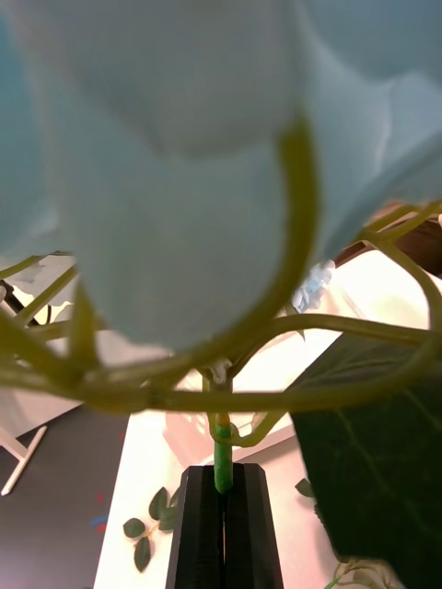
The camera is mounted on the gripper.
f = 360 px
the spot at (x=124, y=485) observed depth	685 mm
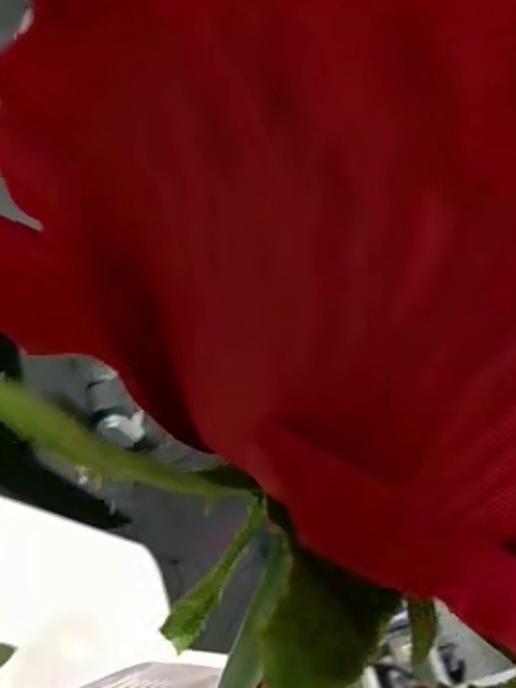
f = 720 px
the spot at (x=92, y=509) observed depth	2384 mm
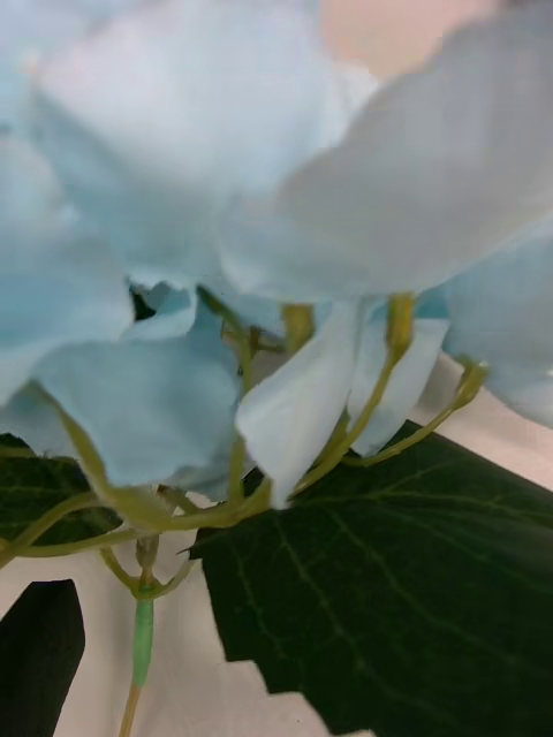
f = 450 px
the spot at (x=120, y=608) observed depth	121 mm
